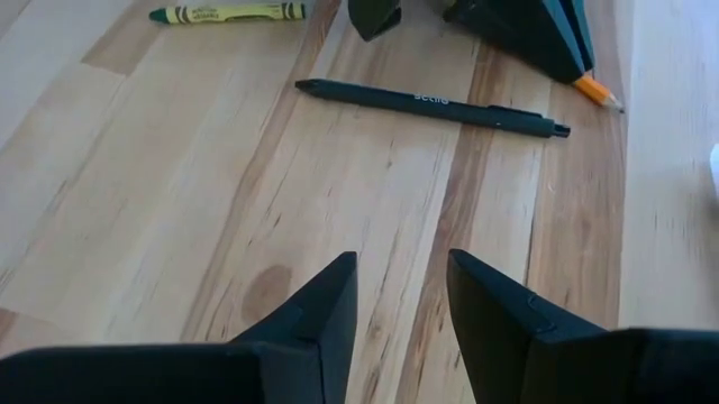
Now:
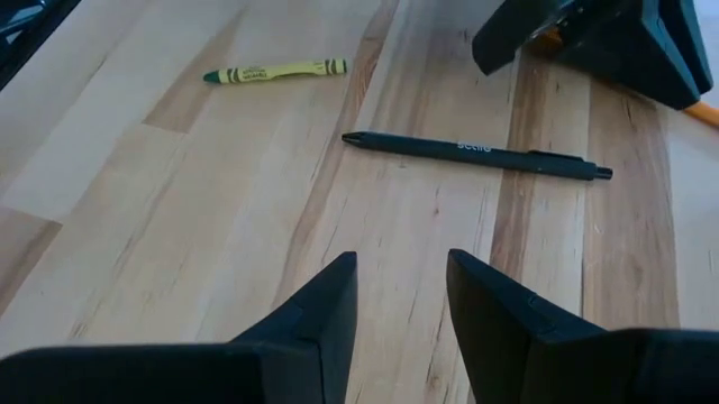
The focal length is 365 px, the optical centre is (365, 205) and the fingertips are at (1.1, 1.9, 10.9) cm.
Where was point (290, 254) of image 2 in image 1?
[235, 202]
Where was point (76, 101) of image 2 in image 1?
[3, 34]
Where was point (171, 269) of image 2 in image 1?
[108, 214]
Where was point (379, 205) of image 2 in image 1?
[331, 155]
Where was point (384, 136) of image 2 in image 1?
[340, 85]
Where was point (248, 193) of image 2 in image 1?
[194, 139]
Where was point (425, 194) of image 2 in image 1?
[379, 146]
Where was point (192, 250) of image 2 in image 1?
[131, 196]
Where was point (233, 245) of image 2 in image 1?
[175, 192]
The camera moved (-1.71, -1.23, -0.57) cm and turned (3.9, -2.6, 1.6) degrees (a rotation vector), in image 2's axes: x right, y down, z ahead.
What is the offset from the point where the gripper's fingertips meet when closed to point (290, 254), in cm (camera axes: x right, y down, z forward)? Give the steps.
Match in image 1: (235, 202)
Lens distortion: small
With the camera's turn undone = (235, 202) rotated by (-3.9, 2.6, -1.6) degrees = (253, 230)
Shift in x = 253 - 290 = -37 px
Pixels from centre = 253 - 365 = -112 px
Depth = (focal length × move right - pixels from centre × move ahead) / shift = (365 × (-1.71) - (-112) × (-0.57)) / (-37) = (-624.15 - 63.84) / (-37) = -687.99 / (-37) = 18.6 cm
Right of the camera = (x - centre x) × depth / focal length = (290 - 365) × 18.6 / 365 = -3.8 cm
Down from the camera = (y - centre y) × depth / focal length = (254 - 205) × 18.6 / 365 = 2.5 cm
From the fingertips = (right, down, depth) - fingertips = (-3.8, 2.5, 18.6) - (1.1, 1.9, 10.9) = (-4.9, 0.6, 7.7) cm
Is that point where the fingertips would close? no
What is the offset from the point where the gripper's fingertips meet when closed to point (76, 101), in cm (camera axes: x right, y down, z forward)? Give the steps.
Match in image 1: (3, 34)
Lens distortion: small
With the camera's turn undone = (3, 34) rotated by (-3.9, 2.6, -1.6) degrees = (40, 79)
Shift in x = 40 - 76 = -36 px
Pixels from centre = 40 - 365 = -325 px
Depth = (focal length × move right - pixels from centre × move ahead) / shift = (365 × (-1.71) - (-325) × (-0.57)) / (-36) = (-624.15 - 185.25) / (-36) = -809.4 / (-36) = 22.5 cm
Right of the camera ≈ -18.1 cm
Down from the camera ≈ -6.5 cm
From the fingertips = (right, down, depth) - fingertips = (-18.1, -6.5, 22.5) - (1.1, 1.9, 10.9) = (-19.2, -8.4, 11.6) cm
Is that point where the fingertips would close? no
